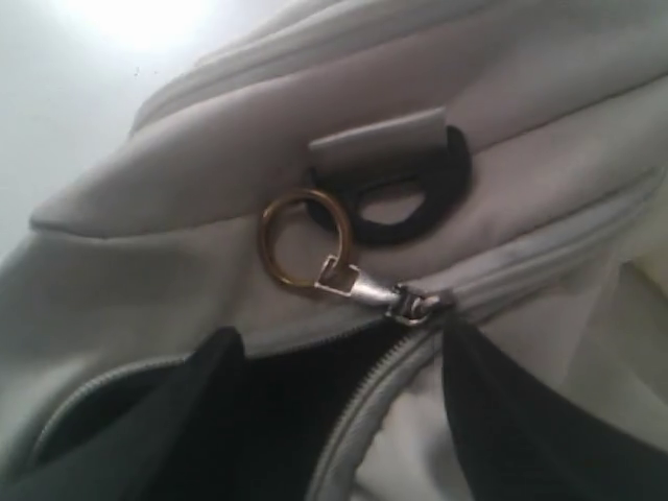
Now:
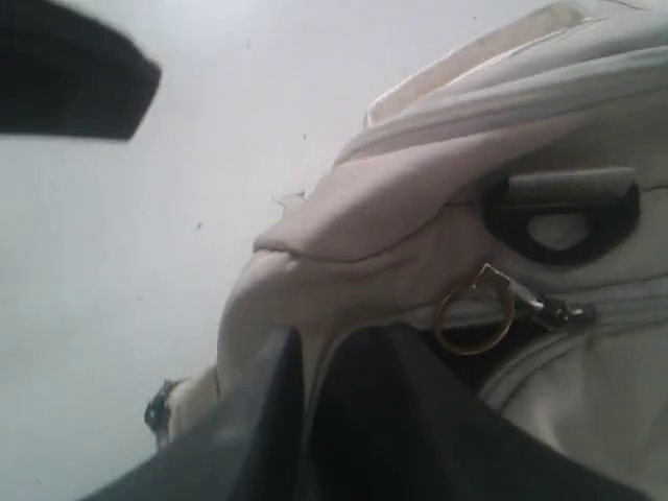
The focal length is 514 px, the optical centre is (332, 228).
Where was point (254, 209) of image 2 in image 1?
hidden
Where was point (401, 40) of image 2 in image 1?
hidden
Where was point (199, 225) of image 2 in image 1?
hidden
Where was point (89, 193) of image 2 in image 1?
out of view
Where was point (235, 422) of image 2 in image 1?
on the gripper
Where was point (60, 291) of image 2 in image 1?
out of view
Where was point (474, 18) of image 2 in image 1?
hidden
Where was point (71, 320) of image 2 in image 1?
out of view
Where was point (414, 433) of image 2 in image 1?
on the gripper
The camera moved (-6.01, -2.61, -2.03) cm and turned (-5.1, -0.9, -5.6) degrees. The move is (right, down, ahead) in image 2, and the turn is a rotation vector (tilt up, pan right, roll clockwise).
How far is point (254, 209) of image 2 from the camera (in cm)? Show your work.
In image 1: hidden, so can't triangulate
Depth by eye ≈ 34.7 cm
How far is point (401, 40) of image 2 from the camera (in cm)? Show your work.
In image 1: hidden, so can't triangulate
Depth by eye ≈ 37.4 cm
